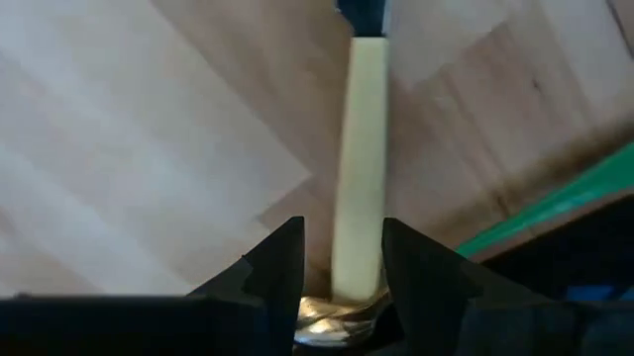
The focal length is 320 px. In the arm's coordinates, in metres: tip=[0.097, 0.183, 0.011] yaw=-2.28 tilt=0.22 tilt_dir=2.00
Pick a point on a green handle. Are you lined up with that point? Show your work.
Green handle: at (608, 178)
Spot straight below the gripper: (347, 220)
Gap right in the picture ≈ 0.084 m
Gap up in the picture ≈ 0.018 m
Picture right, in the arm's axes = (cos(yaw), sin(yaw)) = (cos(-2.28), sin(-2.28)) = (-0.651, -0.759)
Picture up, in the arm's axes = (-sin(yaw), cos(yaw)) = (0.759, -0.651)
Move = gap right × picture right + gap up × picture up = 0.084 × (-0.651, -0.759) + 0.018 × (0.759, -0.651) = (-0.041, -0.075) m
Goal = tip + move = (0.097, 0.183) + (-0.041, -0.075) = (0.056, 0.108) m
Distance to move = √((-0.041)² + (-0.075)²) = 0.085 m
Lined up (within 0.02 m)? 0.085 ≥ 0.02, so no
